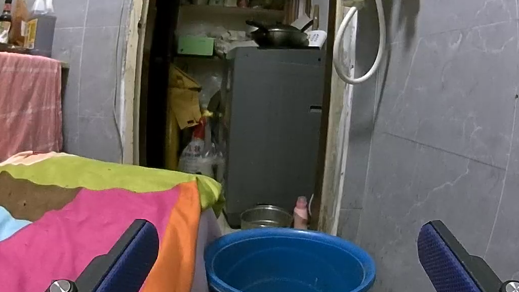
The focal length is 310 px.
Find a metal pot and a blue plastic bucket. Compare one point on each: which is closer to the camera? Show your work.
Metal pot: pixel (277, 35), depth: about 153.1 cm
Blue plastic bucket: pixel (285, 288), depth: about 56.8 cm
Depths: 56.8 < 153.1
Answer: blue plastic bucket
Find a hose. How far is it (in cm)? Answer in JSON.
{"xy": [344, 76], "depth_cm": 92.0}
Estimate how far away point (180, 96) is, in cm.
183.3
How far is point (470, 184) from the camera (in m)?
0.58
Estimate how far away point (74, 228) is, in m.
0.29
